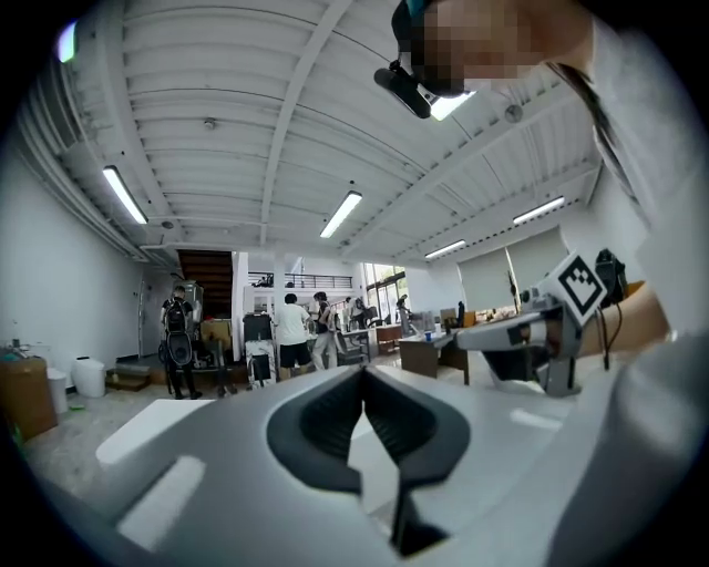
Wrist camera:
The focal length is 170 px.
Seen from the camera, pixel 392,265 lies at a depth of 15 ft.
Looking at pixel 363,269 and pixel 230,332, what sits nearer the lens is pixel 230,332.
The Euclidean distance from pixel 300,272 to pixel 230,332 measures 9 ft.
Pixel 454,255 appears at a camera distance of 14 ft.
The estimated distance from pixel 392,265 to pixel 511,239 is 11 ft.
